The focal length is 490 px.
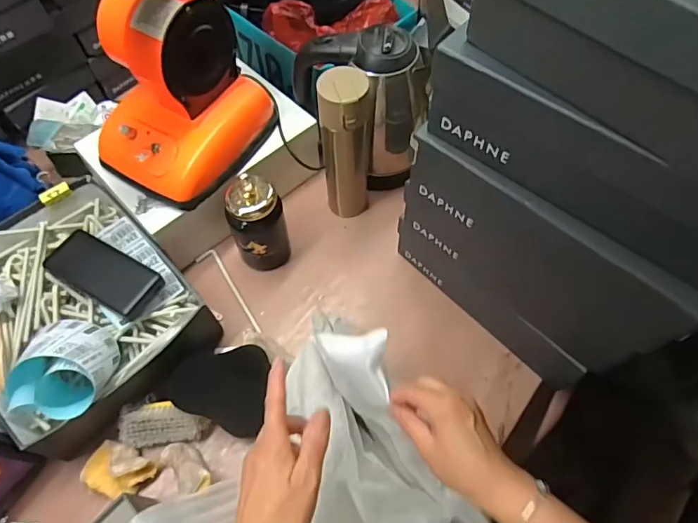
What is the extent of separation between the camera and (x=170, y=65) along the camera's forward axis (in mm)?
571

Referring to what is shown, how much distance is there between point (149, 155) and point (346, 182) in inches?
10.73

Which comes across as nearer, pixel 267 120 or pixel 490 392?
pixel 490 392

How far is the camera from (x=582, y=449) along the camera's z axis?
0.953 meters

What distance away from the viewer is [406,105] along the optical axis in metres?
0.690

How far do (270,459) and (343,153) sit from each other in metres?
0.427

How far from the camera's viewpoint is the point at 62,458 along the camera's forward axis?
23.82 inches

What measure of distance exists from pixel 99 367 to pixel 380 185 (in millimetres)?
481

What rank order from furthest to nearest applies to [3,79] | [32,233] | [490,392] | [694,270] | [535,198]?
[3,79], [32,233], [490,392], [535,198], [694,270]

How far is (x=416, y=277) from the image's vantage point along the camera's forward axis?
711 millimetres

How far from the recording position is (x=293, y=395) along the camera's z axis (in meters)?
0.584

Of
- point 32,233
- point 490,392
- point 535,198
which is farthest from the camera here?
point 32,233

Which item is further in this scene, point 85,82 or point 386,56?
point 85,82

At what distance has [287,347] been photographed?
2.207ft

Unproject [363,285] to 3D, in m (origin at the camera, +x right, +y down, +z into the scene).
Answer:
(0.021, 0.036, 0.723)

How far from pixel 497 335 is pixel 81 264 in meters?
0.576

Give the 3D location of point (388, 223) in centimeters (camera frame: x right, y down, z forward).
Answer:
(6.2, -5.9, 76.1)

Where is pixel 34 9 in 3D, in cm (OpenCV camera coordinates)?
(-46.4, -37.1, 71.5)

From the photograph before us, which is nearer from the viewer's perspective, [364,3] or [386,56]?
[386,56]

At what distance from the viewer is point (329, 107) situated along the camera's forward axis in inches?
23.79

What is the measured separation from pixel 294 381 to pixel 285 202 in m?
0.322

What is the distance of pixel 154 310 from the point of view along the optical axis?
656 mm

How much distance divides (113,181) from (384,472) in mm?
538
